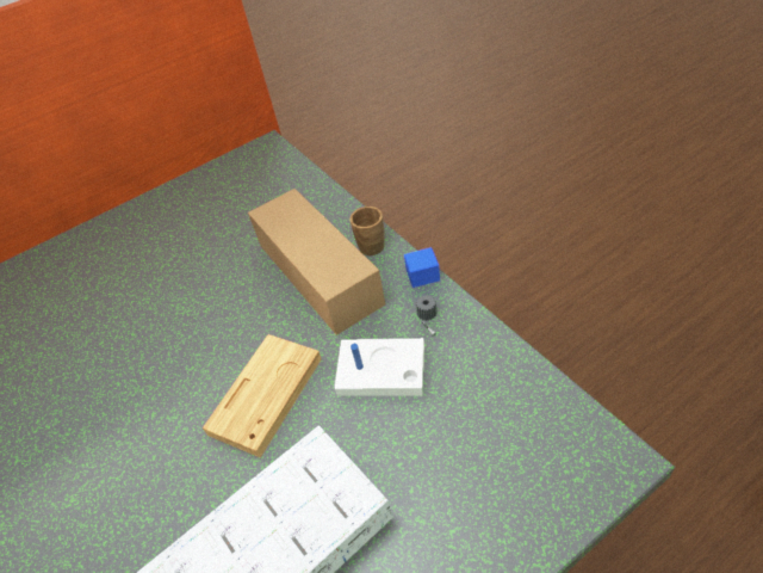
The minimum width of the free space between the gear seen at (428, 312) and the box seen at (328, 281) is 4.8 centimetres.
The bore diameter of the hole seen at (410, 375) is 1.9 centimetres.
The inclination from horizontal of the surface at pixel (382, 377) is 0°.
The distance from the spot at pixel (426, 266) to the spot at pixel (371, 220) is 13.4 centimetres.
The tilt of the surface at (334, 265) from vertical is 90°.
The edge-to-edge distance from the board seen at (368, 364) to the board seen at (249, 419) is 2.9 centimetres.
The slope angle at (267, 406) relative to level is 0°.
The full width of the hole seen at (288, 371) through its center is 3.1 centimetres.
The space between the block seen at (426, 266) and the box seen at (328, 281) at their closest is 4.8 centimetres.
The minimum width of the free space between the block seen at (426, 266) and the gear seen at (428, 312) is 3.7 centimetres.
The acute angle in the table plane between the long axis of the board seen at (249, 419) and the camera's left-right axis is 65°.
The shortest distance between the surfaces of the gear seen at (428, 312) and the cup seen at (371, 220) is 12.6 centimetres.
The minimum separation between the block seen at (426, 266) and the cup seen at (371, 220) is 5.4 centimetres.
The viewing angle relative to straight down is 43°.
